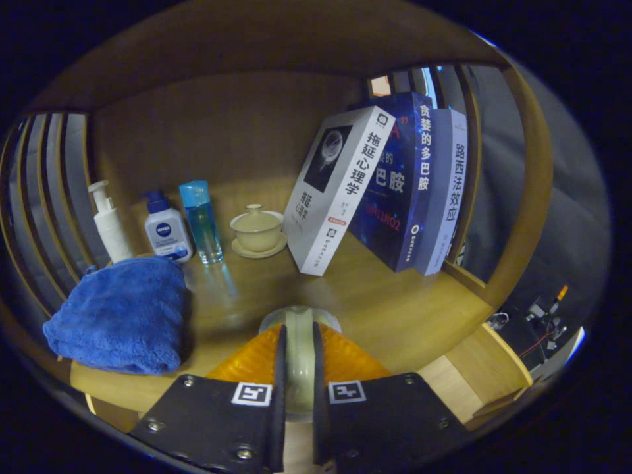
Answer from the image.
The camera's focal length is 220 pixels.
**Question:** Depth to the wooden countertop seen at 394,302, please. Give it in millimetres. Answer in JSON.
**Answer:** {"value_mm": 225}

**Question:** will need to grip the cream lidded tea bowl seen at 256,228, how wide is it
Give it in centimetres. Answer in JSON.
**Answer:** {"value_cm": 7.0}

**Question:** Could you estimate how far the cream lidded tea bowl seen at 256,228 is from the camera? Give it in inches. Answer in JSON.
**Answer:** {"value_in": 11.3}

